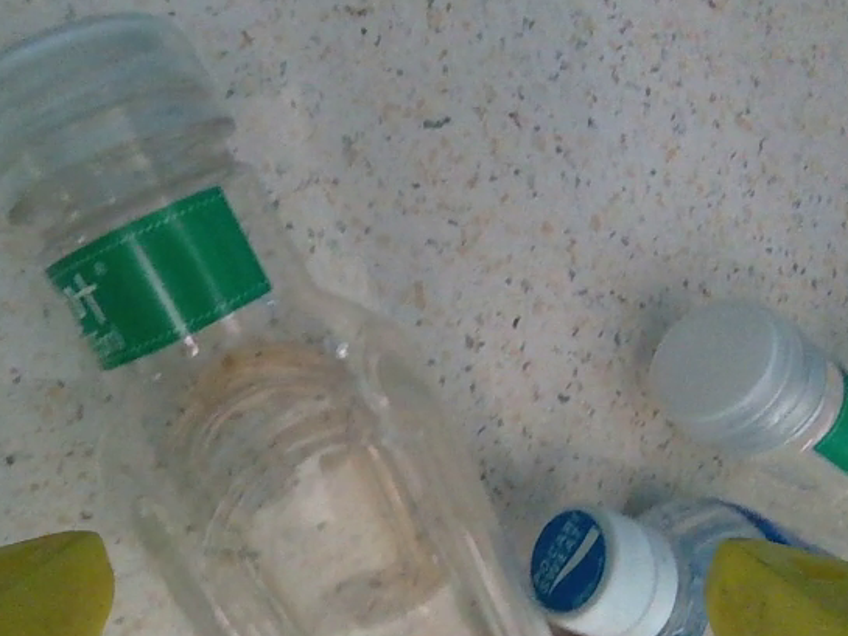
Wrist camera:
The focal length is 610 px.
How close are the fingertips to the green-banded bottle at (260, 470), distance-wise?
6.2 cm.
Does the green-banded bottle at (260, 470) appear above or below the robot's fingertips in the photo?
Above.
